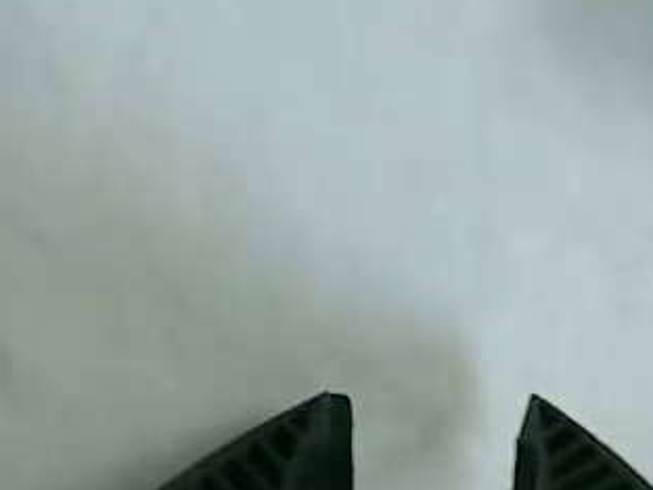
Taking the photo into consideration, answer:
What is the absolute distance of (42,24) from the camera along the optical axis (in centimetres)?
12.9

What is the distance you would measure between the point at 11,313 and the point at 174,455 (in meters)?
0.028

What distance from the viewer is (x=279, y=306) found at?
131 mm

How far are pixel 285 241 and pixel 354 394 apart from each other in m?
0.023

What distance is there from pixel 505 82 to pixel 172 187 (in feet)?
0.164

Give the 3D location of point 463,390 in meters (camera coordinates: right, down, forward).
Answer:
(0.020, 0.021, 0.134)

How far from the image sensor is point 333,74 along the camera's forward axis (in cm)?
13.4

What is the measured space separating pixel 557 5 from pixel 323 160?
0.138 ft

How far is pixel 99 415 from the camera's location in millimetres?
127

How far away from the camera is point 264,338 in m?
0.130

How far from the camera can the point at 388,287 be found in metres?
0.133

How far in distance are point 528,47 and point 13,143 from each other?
0.073 m

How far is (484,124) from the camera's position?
0.448 ft

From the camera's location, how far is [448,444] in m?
0.133

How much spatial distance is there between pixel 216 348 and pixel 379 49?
0.048 meters

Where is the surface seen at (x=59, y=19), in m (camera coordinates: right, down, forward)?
(-0.035, -0.029, 0.129)

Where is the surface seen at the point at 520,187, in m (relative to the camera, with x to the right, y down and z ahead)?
(0.028, -0.008, 0.137)

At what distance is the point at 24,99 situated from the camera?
0.420 feet
